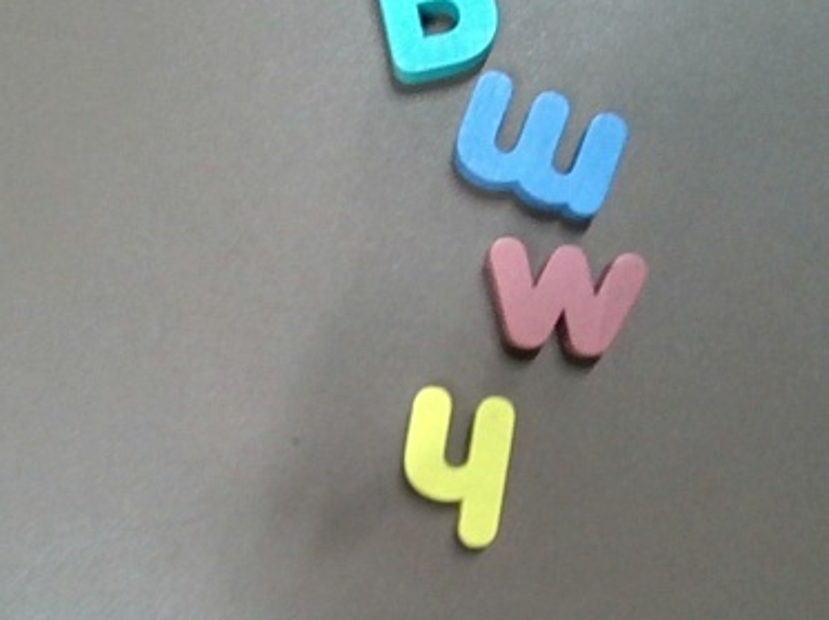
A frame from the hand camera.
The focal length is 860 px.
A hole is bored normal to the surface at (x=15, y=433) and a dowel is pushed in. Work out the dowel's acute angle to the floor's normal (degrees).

0°

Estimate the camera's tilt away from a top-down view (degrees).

6°

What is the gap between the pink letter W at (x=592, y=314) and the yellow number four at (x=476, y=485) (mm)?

11 millimetres

